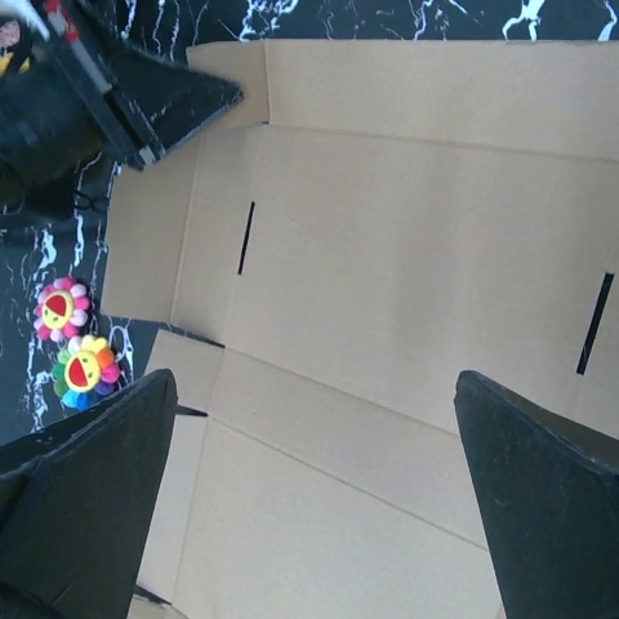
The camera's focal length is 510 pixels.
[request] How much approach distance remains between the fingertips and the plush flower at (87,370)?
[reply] Along the tool axis, the plush flower at (87,370) sits beyond the tool tip by 188 mm.
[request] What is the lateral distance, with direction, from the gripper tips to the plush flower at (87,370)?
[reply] Relative to the jaws, the side-to-side position of the plush flower at (87,370) is 219 mm left.
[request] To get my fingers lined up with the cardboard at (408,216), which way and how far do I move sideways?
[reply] The sideways correction needed to align the end effector with the cardboard at (408,216) is 62 mm right.
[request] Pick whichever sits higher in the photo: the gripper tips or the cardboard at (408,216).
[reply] In the photo, the cardboard at (408,216) appears higher than the gripper tips.
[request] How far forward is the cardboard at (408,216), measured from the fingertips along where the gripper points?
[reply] Projected onto the approach axis, the distance from the fingertips to the cardboard at (408,216) comes to 190 mm.
